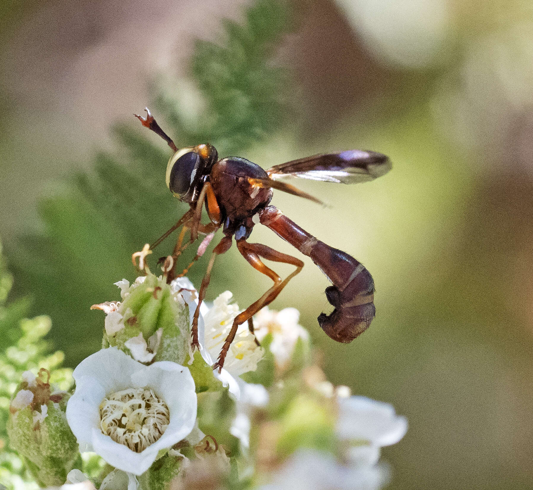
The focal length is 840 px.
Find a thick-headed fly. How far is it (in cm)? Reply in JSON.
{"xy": [250, 207], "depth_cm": 4.9}
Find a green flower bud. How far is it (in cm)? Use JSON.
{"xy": [42, 429], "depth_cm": 3.7}
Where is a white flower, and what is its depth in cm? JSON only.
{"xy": [130, 408], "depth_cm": 3.6}
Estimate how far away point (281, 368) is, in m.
0.043
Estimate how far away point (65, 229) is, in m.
0.052
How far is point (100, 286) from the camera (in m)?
0.054
